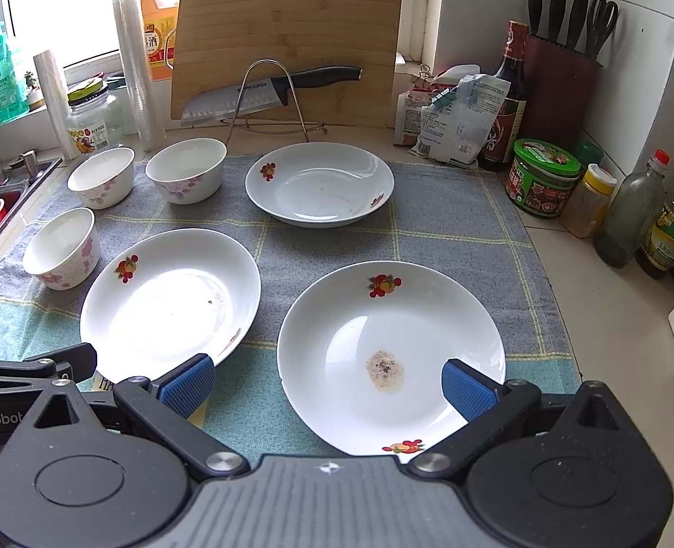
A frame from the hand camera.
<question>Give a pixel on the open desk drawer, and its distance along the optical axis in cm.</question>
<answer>I can't spot any open desk drawer.</answer>
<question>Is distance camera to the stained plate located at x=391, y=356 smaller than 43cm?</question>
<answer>yes</answer>
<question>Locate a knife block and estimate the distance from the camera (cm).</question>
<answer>x=564, y=80, 36.7cm</answer>
